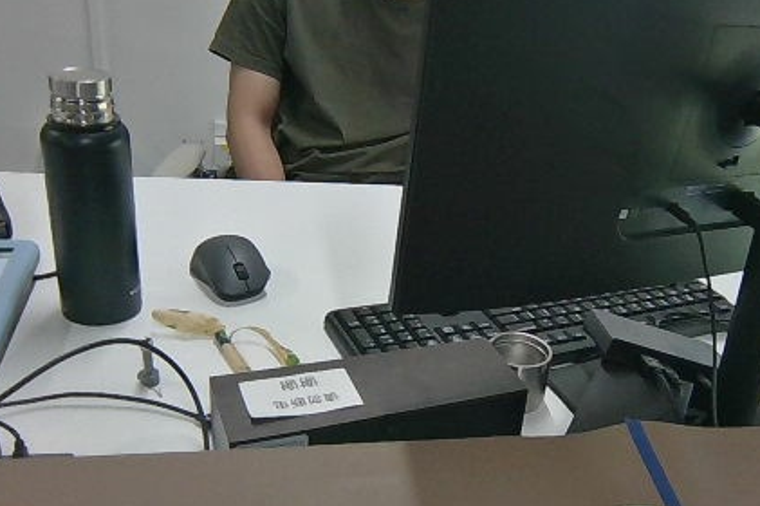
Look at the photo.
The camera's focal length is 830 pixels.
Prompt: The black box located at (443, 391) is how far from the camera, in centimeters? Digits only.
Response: 63.6

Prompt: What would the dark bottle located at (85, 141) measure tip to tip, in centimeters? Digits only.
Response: 23.1

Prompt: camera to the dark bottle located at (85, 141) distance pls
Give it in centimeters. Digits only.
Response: 70.3

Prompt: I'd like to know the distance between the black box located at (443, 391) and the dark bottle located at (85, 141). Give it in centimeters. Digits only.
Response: 37.2

